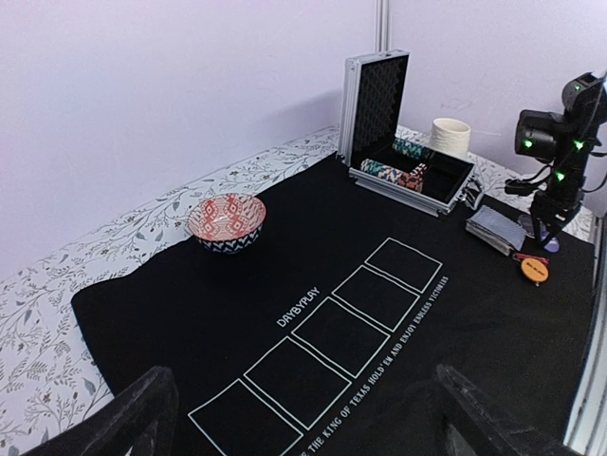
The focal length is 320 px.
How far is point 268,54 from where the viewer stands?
2.088 feet

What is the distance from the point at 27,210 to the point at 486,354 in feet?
2.397

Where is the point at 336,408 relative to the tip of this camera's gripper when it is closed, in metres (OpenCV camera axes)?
(0.036, 0.135, 0.198)

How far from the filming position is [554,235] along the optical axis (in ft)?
1.345

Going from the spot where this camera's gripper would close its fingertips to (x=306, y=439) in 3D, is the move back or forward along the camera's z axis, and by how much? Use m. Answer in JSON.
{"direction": "forward", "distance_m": 0.173}

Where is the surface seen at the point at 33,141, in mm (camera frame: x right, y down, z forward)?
(-438, -136, 393)

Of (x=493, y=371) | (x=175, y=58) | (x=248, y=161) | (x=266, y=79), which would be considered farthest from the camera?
(x=248, y=161)

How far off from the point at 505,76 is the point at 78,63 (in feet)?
2.950

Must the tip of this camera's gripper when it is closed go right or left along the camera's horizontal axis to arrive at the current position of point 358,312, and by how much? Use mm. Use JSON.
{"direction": "right", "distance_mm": 72}

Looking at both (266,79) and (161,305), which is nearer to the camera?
(161,305)

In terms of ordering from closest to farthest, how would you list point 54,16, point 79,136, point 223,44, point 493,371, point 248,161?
point 493,371 → point 54,16 → point 79,136 → point 223,44 → point 248,161

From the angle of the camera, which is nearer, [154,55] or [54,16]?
[54,16]

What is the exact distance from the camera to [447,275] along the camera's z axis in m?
0.427

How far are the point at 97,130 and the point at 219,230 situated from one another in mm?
284

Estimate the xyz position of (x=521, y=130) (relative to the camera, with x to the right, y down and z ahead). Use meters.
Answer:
(0.321, -0.136, 0.384)

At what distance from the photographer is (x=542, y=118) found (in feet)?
1.176

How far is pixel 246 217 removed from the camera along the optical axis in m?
0.511

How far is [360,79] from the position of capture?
0.500 m

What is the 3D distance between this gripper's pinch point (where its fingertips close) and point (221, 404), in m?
0.257

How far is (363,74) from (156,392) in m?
0.533

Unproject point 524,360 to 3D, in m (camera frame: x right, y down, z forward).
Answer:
(0.274, 0.167, 0.307)

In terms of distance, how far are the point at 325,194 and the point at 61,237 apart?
512 millimetres

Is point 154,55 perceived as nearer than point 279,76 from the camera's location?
Yes

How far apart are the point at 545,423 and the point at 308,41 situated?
0.830 metres

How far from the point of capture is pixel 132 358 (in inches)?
12.90

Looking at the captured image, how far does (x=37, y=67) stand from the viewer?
347 millimetres

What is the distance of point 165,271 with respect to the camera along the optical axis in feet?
1.471
